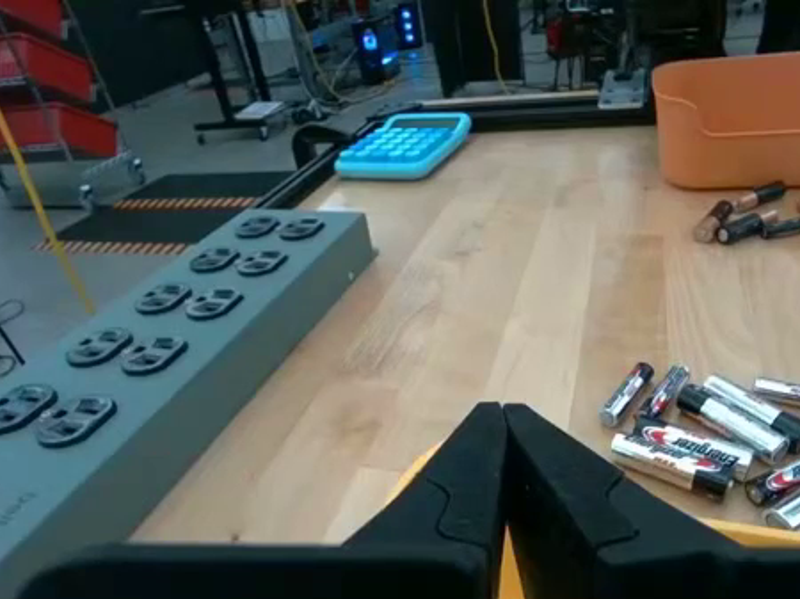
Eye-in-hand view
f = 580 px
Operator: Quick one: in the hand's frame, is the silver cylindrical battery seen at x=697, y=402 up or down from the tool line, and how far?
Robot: Move 69 mm down.
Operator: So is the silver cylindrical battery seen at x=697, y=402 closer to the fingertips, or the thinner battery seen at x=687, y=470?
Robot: The closer one is the thinner battery.
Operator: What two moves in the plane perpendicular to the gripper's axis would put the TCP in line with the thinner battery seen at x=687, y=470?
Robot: It's 82 mm right and 80 mm down.
